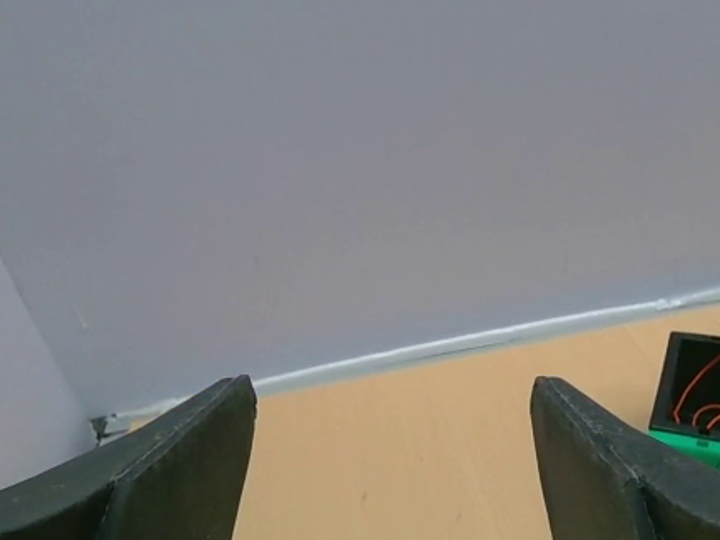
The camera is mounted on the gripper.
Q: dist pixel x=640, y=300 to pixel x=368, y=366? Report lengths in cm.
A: about 30.3 cm
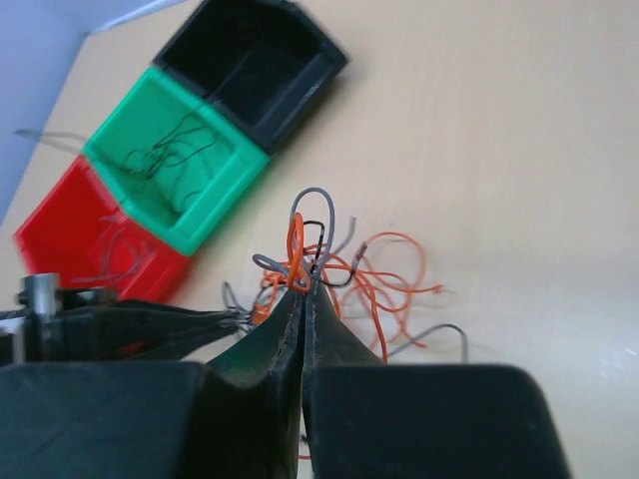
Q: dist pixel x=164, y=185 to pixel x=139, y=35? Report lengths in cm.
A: about 33.8 cm
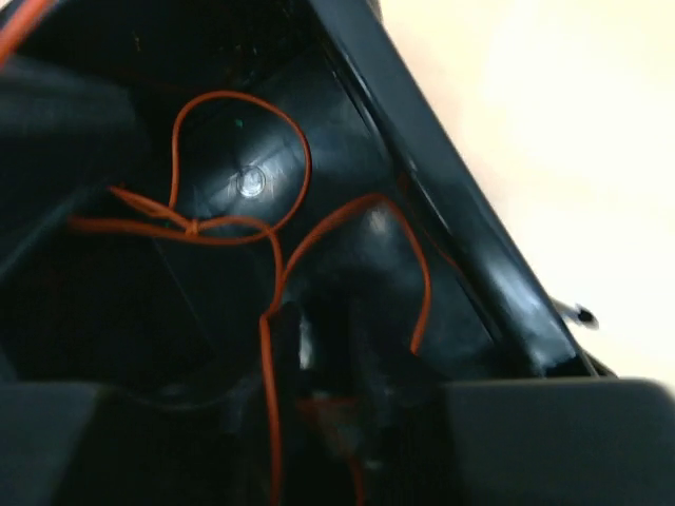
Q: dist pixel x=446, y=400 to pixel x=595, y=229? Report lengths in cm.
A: about 13.2 cm
